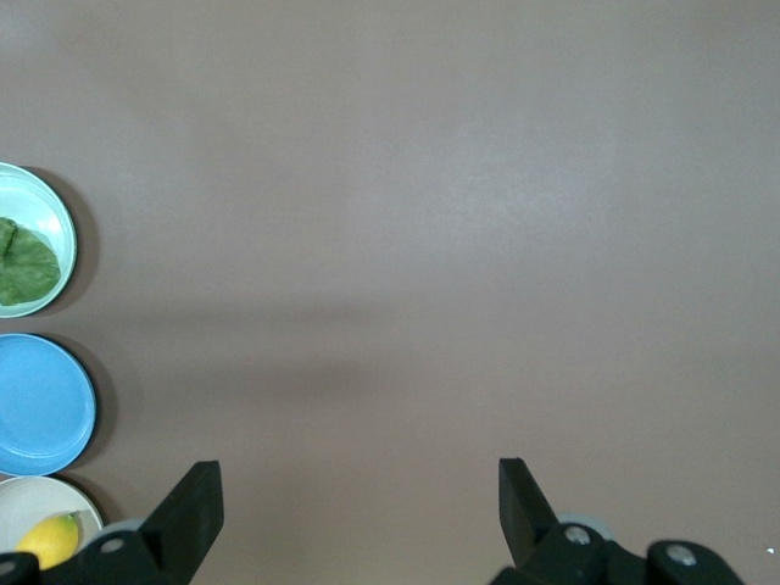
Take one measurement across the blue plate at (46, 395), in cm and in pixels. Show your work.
Real size ≈ 18.1 cm
Edge pixels: (48, 340), (48, 473)
Size in the image = 473 - 340 = 133 px
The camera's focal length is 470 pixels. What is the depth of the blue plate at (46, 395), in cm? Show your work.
Distance from the camera = focal length × real size / size in the image = 470 × 18.1 / 133 = 64.0 cm
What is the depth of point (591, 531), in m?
0.104
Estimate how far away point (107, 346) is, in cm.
63.2
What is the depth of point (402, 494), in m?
0.637
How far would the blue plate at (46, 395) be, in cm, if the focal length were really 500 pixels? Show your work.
Distance from the camera = focal length × real size / size in the image = 500 × 18.1 / 133 = 68.0 cm
